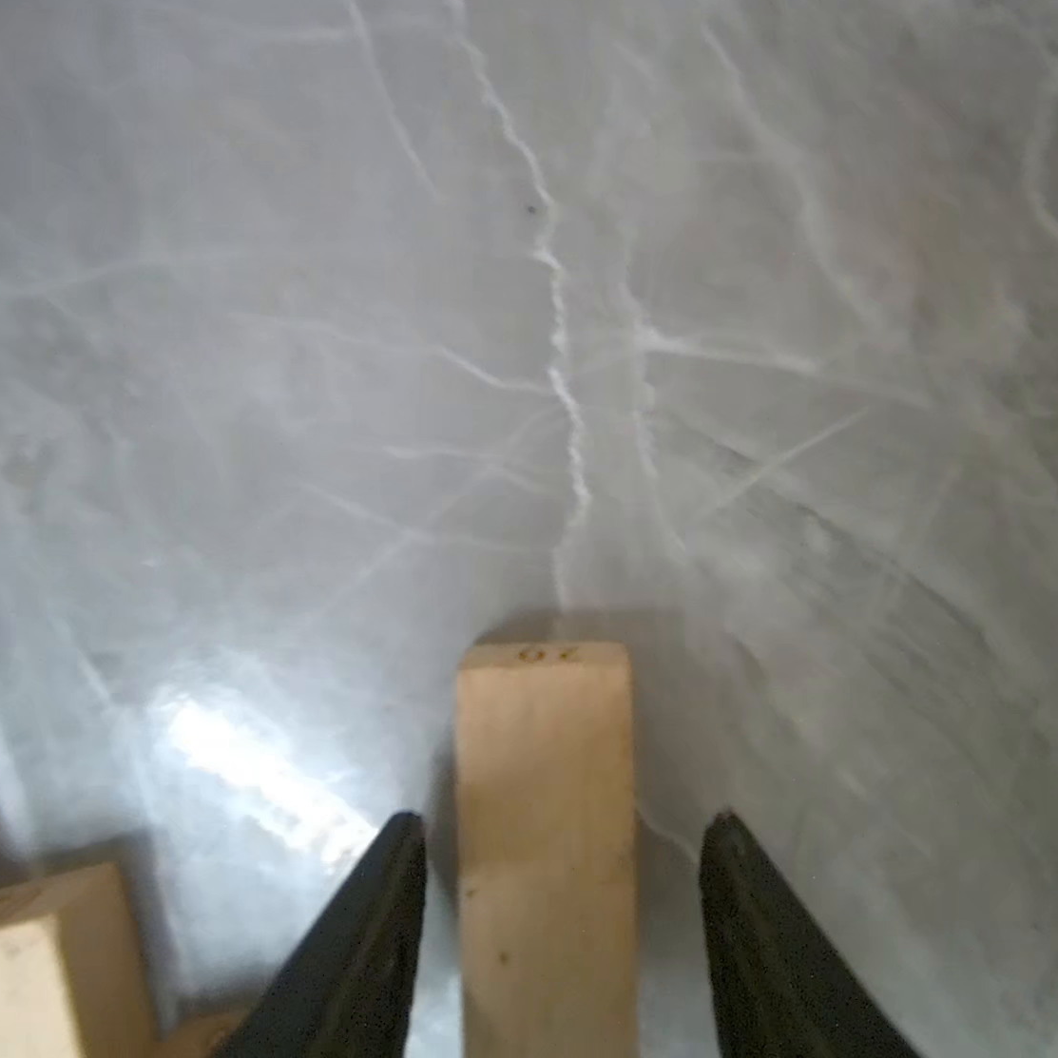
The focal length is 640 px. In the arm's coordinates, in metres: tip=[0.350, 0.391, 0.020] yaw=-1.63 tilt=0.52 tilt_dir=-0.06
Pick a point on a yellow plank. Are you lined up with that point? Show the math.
Yellow plank: at (541, 695)
Where the gripper would land: (563, 850)
Error right in the image ~ -0.003 m
Error up in the image ~ 0.024 m
Image right, in the arm's axes = (cos(yaw), sin(yaw)) = (cos(-1.63), sin(-1.63)) = (-0.059, -0.998)
Image up, in the arm's axes = (-sin(yaw), cos(yaw)) = (0.998, -0.059)
Move = error right * image right + error up * image up = -0.003 * (-0.059, -0.998) + 0.024 * (0.998, -0.059) = (0.024, 0.002) m
Target = tip + move = (0.350, 0.391) + (0.024, 0.002) = (0.374, 0.393) m
Length of the move = sqrt(0.024**2 + 0.002**2) = 0.024 m
Lined up (within 0.02 m)? 0.024 >= 0.02, so no
